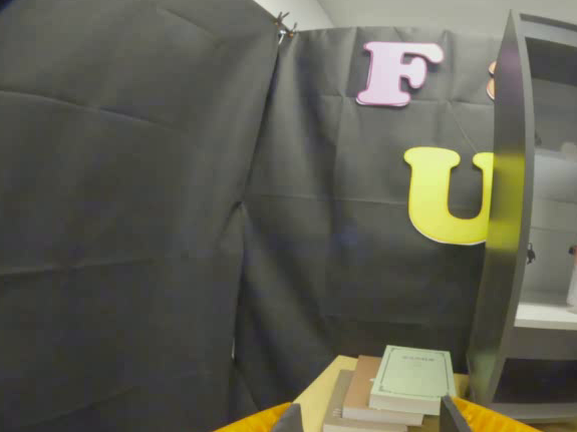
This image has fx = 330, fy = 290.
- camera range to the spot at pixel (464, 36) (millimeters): 922
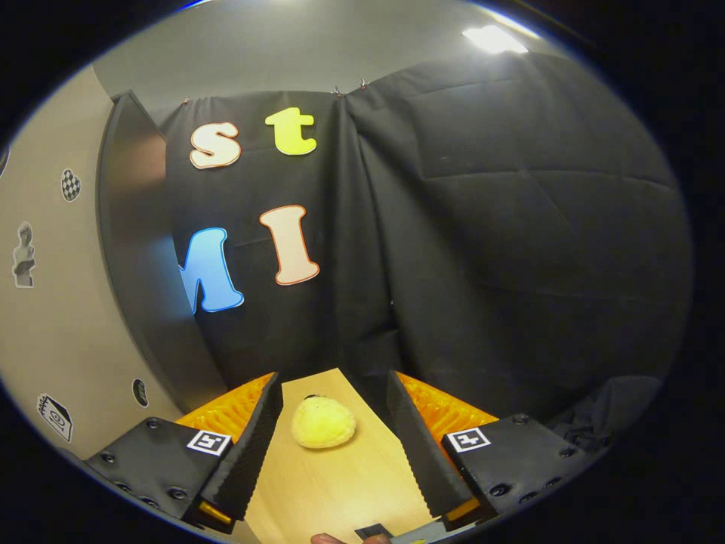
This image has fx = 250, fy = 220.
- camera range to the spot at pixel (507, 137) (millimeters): 519
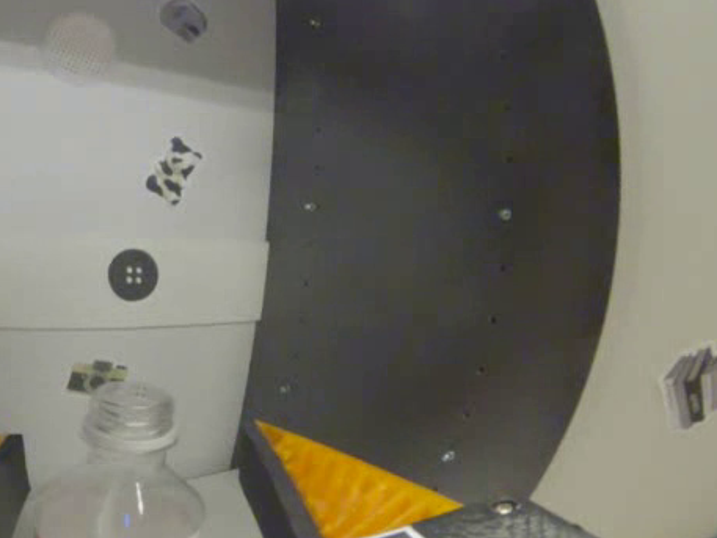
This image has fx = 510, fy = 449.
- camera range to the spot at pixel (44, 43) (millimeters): 259
